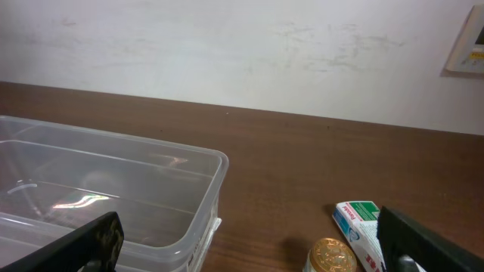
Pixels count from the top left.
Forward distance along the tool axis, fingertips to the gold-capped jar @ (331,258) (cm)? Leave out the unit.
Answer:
8
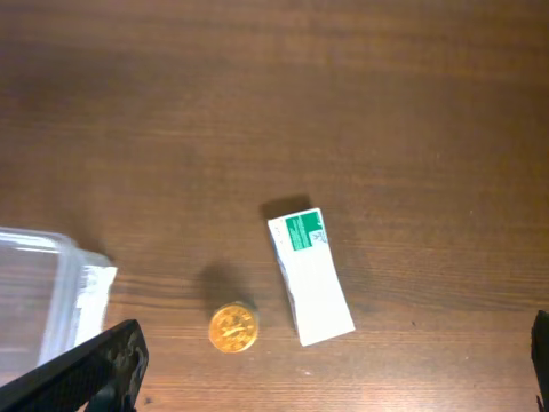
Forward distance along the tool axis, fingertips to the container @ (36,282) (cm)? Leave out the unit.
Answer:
21
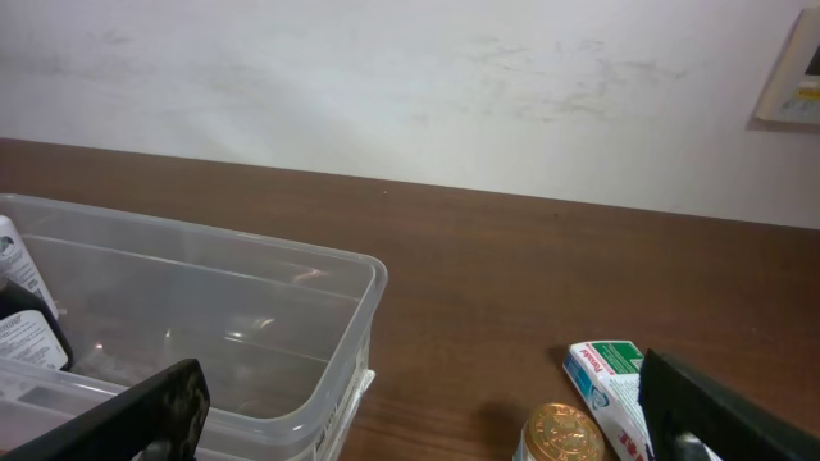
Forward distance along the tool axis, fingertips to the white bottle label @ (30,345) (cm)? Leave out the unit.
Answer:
13
